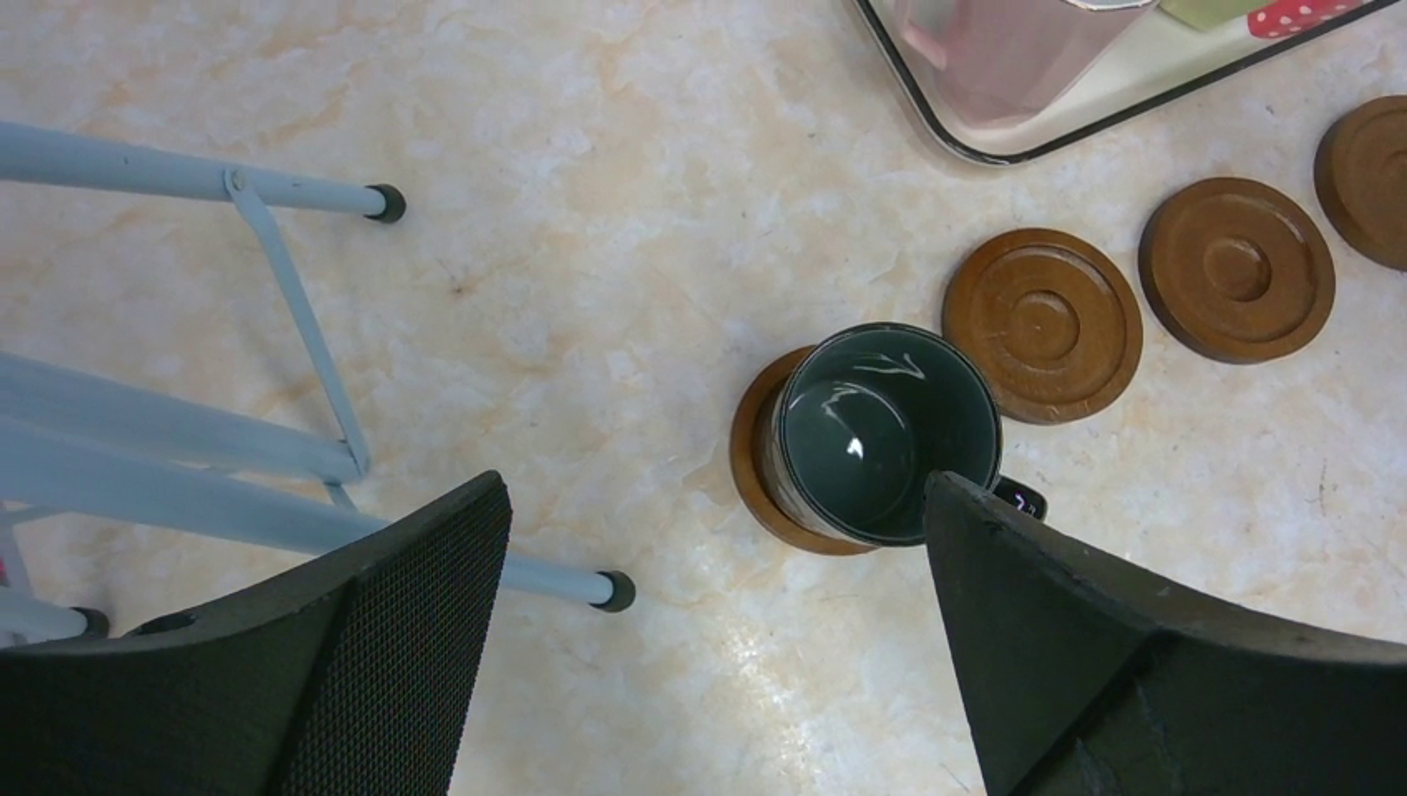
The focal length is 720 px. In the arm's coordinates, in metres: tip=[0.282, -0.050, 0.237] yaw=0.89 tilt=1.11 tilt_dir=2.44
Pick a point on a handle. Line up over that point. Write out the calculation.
Handle: at (916, 33)
Going straight down, the gripper lands at: (698, 538)
Offset right in the picture ~ 0.109 m
Offset up in the picture ~ 0.249 m
Picture right, in the arm's axes = (cos(yaw), sin(yaw)) = (cos(0.89), sin(0.89)) = (0.629, 0.777)
Picture up, in the arm's axes = (-sin(yaw), cos(yaw)) = (-0.777, 0.629)
Move = offset right * picture right + offset up * picture up = 0.109 * (0.629, 0.777) + 0.249 * (-0.777, 0.629) = (-0.125, 0.241) m
New position = tip + move = (0.282, -0.050) + (-0.125, 0.241) = (0.157, 0.191) m
Distance to move = sqrt((-0.125)**2 + 0.241**2) = 0.271 m
Lined up before the move (within 0.02 m)? 0.271 >= 0.02, so no
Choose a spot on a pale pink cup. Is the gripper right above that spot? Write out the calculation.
Pale pink cup: at (1012, 50)
Going straight down, the gripper lands at: (698, 538)
Offset right in the picture ~ 0.150 m
Offset up in the picture ~ 0.227 m
Picture right, in the arm's axes = (cos(yaw), sin(yaw)) = (cos(0.89), sin(0.89)) = (0.629, 0.777)
Picture up, in the arm's axes = (-sin(yaw), cos(yaw)) = (-0.777, 0.629)
Move = offset right * picture right + offset up * picture up = 0.150 * (0.629, 0.777) + 0.227 * (-0.777, 0.629) = (-0.082, 0.259) m
New position = tip + move = (0.282, -0.050) + (-0.082, 0.259) = (0.200, 0.209) m
Distance to move = sqrt((-0.082)**2 + 0.259**2) = 0.272 m
Lined up (within 0.02 m)? 0.272 >= 0.02, so no
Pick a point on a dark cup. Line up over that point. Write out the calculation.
Dark cup: at (881, 415)
Going straight down, the gripper lands at: (698, 538)
Offset right in the picture ~ 0.094 m
Offset up in the picture ~ 0.061 m
Picture right, in the arm's axes = (cos(yaw), sin(yaw)) = (cos(0.89), sin(0.89)) = (0.629, 0.777)
Picture up, in the arm's axes = (-sin(yaw), cos(yaw)) = (-0.777, 0.629)
Move = offset right * picture right + offset up * picture up = 0.094 * (0.629, 0.777) + 0.061 * (-0.777, 0.629) = (0.012, 0.111) m
New position = tip + move = (0.282, -0.050) + (0.012, 0.111) = (0.294, 0.061) m
Distance to move = sqrt(0.012**2 + 0.111**2) = 0.112 m
Lined up before the move (within 0.02 m)? 0.112 >= 0.02, so no
